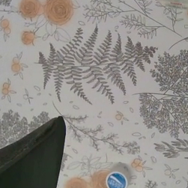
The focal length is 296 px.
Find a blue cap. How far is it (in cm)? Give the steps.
Pixel: (117, 180)
Edges: (105, 182), (126, 182)
Apparent size = 126 - 105 = 21 px
Physical size: about 2.7 cm
Depth = focal length * physical size / apparent size = 296 * 2.7 / 21 = 38.1 cm
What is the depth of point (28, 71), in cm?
39.7
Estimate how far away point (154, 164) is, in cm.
37.7
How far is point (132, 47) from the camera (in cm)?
36.9
